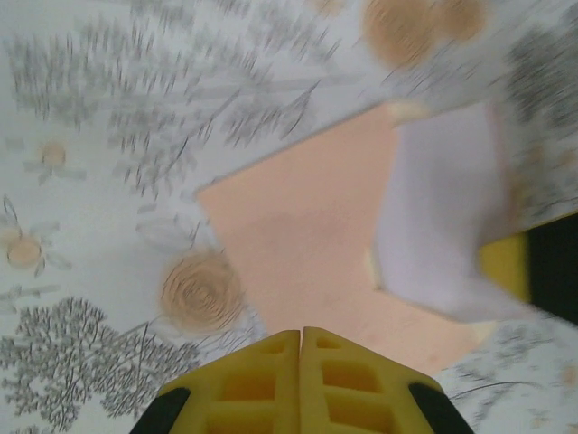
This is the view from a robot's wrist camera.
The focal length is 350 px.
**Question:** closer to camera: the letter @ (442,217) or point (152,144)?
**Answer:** point (152,144)

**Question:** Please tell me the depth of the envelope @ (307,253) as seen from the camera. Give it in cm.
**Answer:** 18.5

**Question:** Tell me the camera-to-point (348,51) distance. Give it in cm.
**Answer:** 18.1

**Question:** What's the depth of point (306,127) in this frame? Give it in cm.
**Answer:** 17.8

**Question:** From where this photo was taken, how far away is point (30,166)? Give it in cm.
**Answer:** 14.5

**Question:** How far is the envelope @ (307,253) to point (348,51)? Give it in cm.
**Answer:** 10.7

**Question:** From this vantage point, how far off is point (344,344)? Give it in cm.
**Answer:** 8.0

